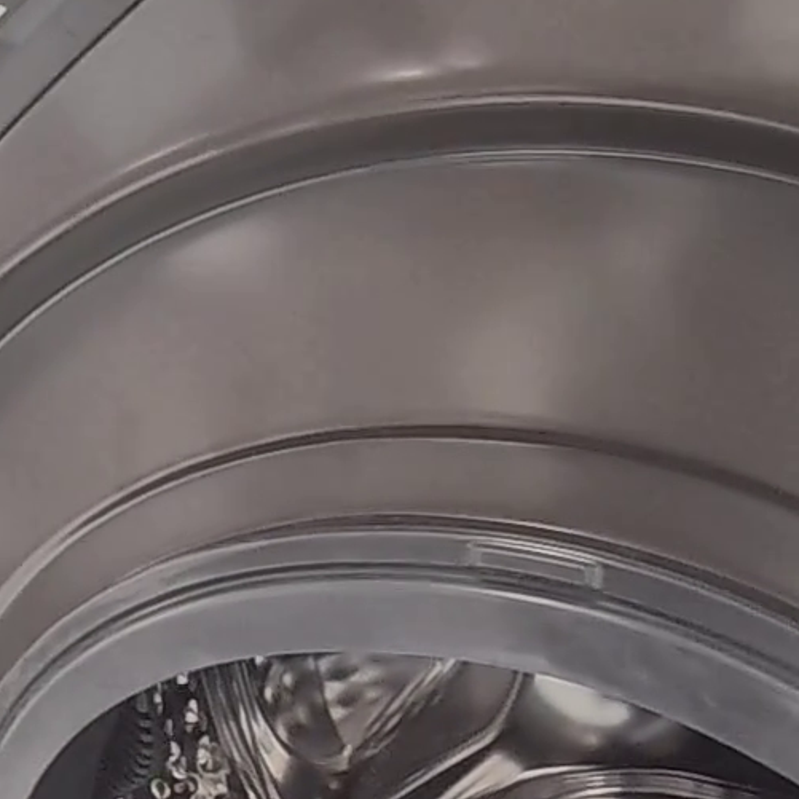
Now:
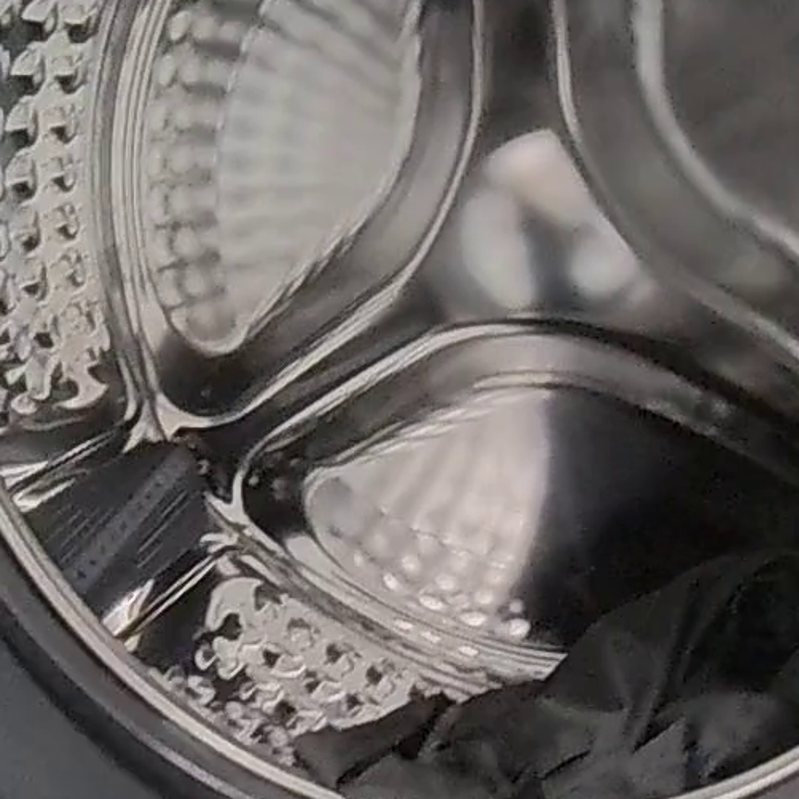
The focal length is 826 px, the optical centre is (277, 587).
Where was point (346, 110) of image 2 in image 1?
hidden
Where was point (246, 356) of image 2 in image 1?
[356, 777]
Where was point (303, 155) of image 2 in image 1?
hidden
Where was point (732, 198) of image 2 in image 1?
hidden
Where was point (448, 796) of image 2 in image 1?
out of view
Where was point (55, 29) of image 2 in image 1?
hidden
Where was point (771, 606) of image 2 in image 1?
out of view
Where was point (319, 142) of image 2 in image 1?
hidden
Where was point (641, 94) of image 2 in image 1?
hidden
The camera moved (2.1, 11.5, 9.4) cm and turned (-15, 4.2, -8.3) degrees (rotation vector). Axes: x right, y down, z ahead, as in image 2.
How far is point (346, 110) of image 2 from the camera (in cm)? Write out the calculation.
Same point in image 1: hidden, so can't triangulate
Depth by eye ≈ 36.3 cm
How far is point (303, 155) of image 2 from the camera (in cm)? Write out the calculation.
Same point in image 1: hidden, so can't triangulate
Depth by eye ≈ 38.7 cm
